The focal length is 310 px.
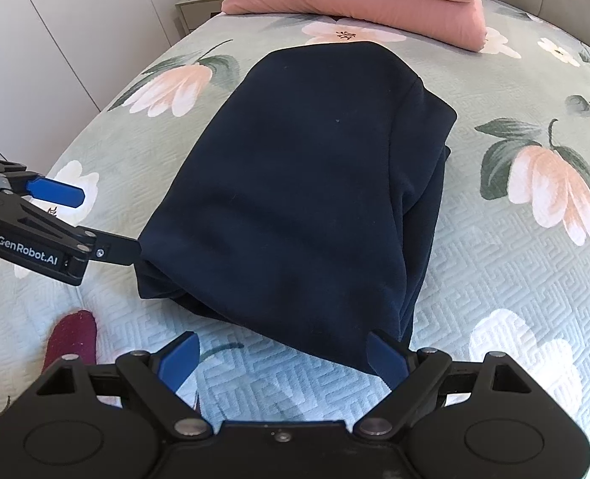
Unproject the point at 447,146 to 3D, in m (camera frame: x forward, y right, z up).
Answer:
(0.318, 0.175, 0.109)

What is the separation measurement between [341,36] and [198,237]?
1.479ft

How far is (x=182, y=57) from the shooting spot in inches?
18.40

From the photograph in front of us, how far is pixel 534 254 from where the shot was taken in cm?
24.4

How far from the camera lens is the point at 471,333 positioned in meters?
0.22

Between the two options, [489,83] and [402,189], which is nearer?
[402,189]

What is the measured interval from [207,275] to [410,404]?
162mm

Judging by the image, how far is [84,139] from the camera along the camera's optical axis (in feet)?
1.27

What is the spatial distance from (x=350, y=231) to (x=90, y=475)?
191mm

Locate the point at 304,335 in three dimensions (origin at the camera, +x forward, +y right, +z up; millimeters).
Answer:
(190, 6, -60)

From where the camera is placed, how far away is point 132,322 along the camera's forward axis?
0.785ft

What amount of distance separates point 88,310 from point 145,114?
0.29m

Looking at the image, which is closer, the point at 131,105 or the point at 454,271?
the point at 454,271

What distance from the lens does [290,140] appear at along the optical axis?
22.5 centimetres

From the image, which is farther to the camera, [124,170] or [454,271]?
[124,170]

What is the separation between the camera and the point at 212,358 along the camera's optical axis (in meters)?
0.22

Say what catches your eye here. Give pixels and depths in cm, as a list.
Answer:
- bed (507, 90): 37.9 cm
- maroon sock (69, 339): 21.6 cm

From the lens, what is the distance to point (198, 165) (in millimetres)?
221
